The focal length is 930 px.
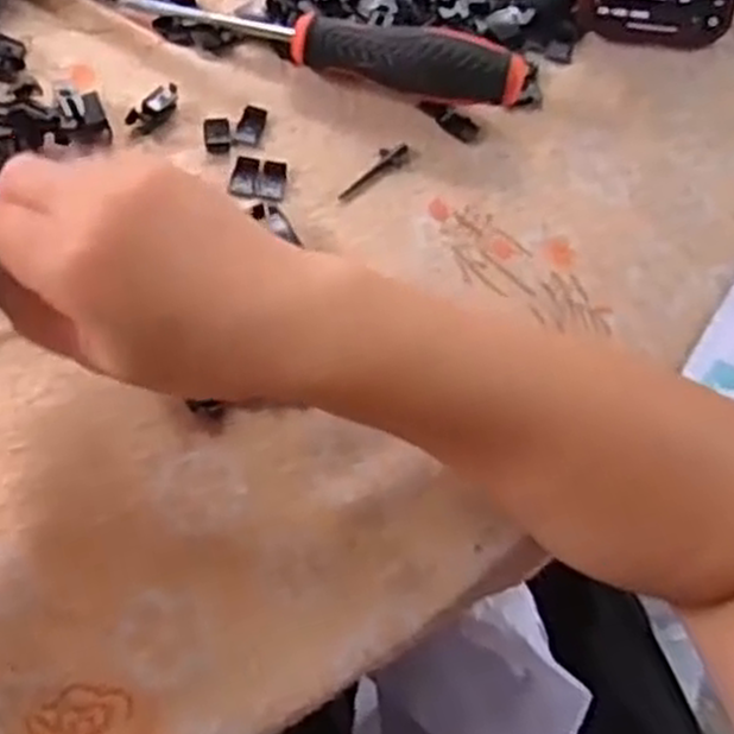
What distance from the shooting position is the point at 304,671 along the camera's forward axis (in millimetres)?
340

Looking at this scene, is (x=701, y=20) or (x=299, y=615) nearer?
(x=299, y=615)

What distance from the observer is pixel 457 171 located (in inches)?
16.82

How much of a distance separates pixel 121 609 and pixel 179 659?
0.087 ft

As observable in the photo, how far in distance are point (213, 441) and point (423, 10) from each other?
24.6cm

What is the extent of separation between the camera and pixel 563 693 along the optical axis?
1.740 feet

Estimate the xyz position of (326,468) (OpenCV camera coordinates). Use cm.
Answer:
(-1.7, 3.7, 36.8)

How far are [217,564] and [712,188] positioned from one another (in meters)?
0.278

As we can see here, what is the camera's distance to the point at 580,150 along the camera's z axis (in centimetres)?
44.3

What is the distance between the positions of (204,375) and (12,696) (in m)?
0.133

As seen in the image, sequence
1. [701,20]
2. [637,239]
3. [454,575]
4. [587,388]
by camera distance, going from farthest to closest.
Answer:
[701,20] > [637,239] > [454,575] > [587,388]

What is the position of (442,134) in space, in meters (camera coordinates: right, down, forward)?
(0.035, -0.111, 0.433)

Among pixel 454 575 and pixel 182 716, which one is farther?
pixel 454 575

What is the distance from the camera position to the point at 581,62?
462 millimetres

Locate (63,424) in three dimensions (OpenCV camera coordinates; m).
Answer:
(-0.120, 0.021, 0.362)

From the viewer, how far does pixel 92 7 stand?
0.438 meters

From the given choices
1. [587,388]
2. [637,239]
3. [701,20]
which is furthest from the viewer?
[701,20]

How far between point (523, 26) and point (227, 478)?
0.271 metres

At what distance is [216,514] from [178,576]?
0.026m

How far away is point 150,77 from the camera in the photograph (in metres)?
0.429

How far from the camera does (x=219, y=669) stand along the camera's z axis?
33.4cm

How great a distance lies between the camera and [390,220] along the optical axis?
0.415 m
